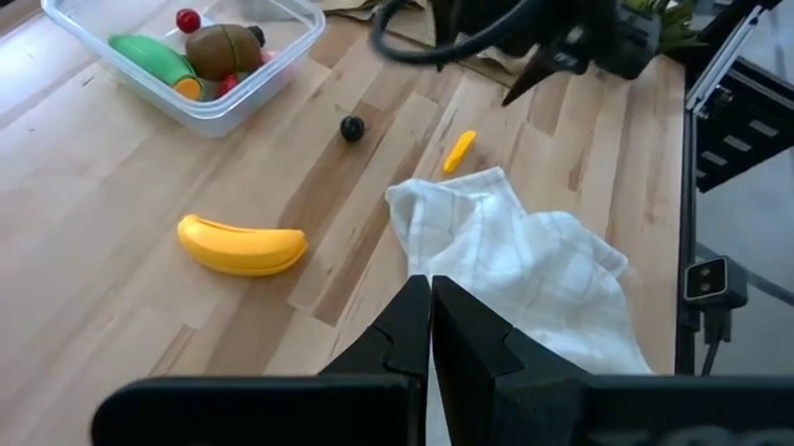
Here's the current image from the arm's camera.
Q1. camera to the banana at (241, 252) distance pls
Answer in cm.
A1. 30.0 centimetres

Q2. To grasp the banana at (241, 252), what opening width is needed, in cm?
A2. 3.5 centimetres

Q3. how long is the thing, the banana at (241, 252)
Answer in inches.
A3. 3.5 inches

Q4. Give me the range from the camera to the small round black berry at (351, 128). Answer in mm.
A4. 392 millimetres

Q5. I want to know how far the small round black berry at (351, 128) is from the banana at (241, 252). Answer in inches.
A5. 6.5 inches

